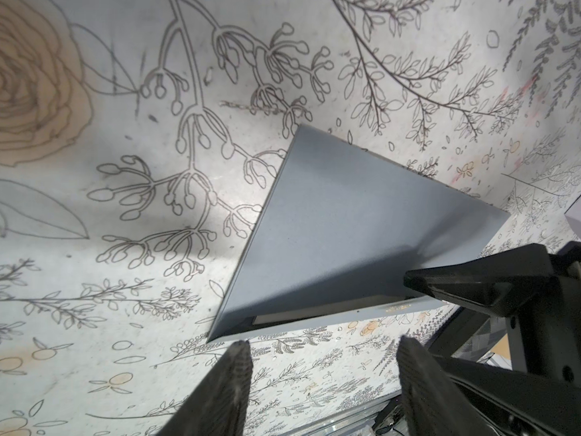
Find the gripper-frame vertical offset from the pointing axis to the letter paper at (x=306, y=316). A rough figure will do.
39 mm down.
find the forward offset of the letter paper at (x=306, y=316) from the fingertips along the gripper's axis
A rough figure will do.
Roughly 48 mm.
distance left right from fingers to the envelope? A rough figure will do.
13 mm to the right.
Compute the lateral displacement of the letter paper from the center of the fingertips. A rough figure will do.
8 mm to the left.
